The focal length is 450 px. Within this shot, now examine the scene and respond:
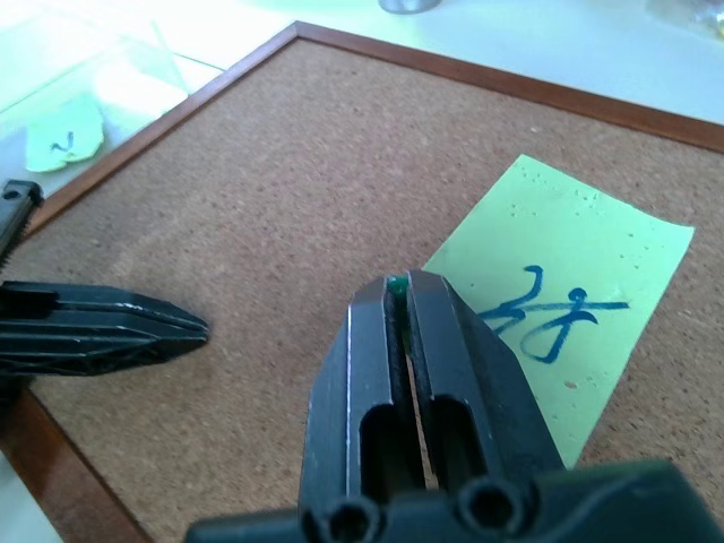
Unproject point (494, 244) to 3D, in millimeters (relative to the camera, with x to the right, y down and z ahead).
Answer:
(59, -11, 191)

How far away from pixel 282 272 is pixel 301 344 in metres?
0.038

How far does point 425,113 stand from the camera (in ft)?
0.821

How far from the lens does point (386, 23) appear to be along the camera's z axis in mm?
332

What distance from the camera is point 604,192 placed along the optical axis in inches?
7.87

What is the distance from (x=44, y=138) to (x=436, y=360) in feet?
1.079

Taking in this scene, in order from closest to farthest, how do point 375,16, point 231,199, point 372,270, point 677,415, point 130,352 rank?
1. point 677,415
2. point 130,352
3. point 372,270
4. point 231,199
5. point 375,16

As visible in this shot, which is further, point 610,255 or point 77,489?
point 610,255

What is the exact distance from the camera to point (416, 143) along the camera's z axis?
237 mm

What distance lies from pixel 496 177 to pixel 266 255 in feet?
0.378

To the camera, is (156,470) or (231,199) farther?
(231,199)

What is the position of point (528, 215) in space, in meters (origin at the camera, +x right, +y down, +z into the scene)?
(0.076, -0.025, 0.198)

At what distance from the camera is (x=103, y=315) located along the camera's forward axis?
0.164 m

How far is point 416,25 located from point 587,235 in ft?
0.723

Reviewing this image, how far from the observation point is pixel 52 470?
159 millimetres

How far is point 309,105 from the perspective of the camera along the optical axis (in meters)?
0.269

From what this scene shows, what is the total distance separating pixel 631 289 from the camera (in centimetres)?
17.1

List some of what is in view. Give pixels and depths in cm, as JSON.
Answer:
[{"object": "tiny green-headed pushpin", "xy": [395, 283], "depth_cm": 10.2}, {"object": "green note", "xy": [565, 304], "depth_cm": 17.1}]
